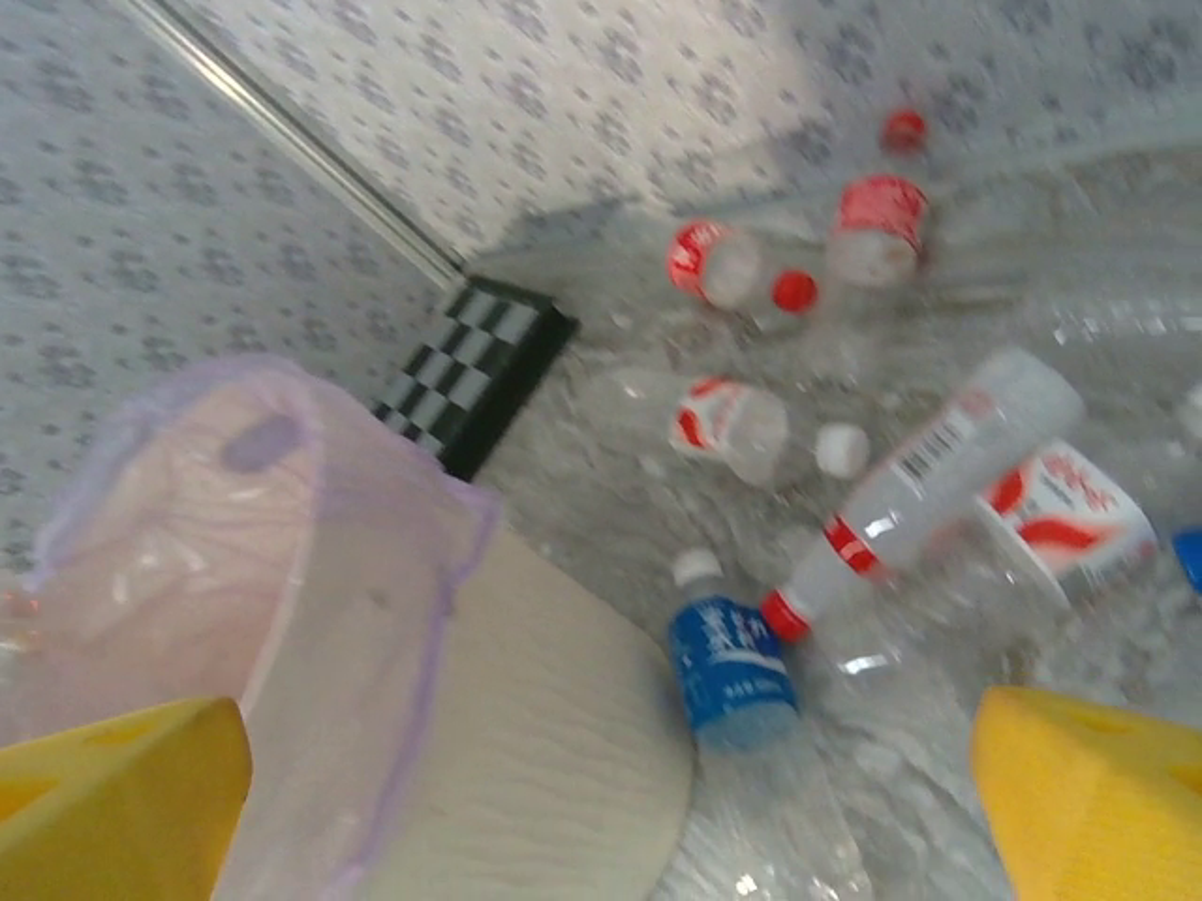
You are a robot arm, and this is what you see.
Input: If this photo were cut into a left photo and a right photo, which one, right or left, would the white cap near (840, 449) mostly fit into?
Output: Right
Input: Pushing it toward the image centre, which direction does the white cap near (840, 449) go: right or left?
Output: Left
